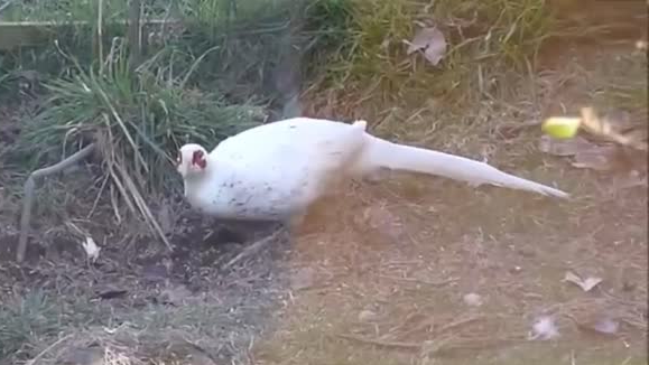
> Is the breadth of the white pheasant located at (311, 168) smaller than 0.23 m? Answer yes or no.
yes
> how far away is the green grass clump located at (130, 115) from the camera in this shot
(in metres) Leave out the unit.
3.19
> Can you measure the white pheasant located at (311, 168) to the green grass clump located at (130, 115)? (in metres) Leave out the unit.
0.40
